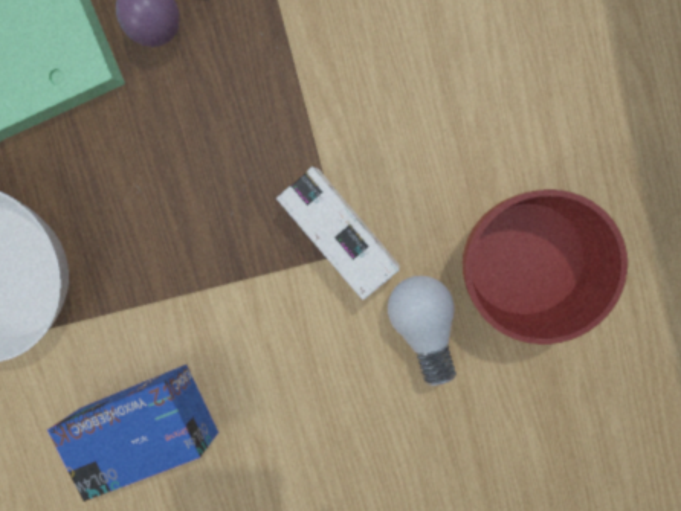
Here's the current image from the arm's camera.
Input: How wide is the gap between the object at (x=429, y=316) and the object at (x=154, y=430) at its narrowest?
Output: 7 in
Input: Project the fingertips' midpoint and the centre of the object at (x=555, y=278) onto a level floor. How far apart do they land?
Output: 5 in
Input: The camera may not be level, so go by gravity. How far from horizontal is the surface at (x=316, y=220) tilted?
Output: 0°
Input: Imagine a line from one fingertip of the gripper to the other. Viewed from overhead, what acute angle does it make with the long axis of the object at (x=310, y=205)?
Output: 50°
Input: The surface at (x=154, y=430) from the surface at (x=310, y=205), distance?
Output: 8 in
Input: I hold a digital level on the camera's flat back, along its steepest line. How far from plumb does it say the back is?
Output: 81°
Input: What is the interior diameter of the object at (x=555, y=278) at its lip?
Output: 4 in
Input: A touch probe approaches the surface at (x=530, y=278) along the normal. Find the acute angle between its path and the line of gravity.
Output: 0°
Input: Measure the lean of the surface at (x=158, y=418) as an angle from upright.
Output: 90°
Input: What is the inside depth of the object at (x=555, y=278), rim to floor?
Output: 2 in
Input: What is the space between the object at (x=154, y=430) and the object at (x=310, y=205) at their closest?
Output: 6 in
